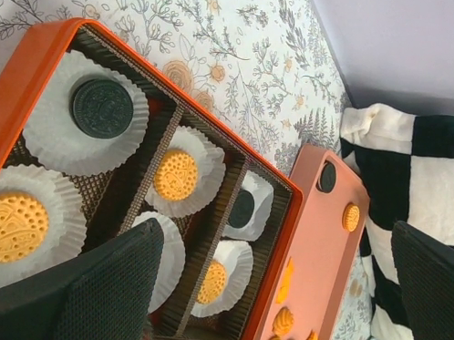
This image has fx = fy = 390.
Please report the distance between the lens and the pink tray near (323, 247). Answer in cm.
The camera is 64.3 cm from the pink tray near (323, 247).
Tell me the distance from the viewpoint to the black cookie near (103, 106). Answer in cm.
Roughly 30.0 cm from the viewpoint.
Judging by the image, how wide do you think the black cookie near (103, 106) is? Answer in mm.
About 45 mm, judging by the image.
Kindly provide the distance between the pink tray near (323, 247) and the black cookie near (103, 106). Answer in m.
Looks like 0.433 m.
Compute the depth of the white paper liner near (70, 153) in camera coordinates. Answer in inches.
Depth: 11.6 in.
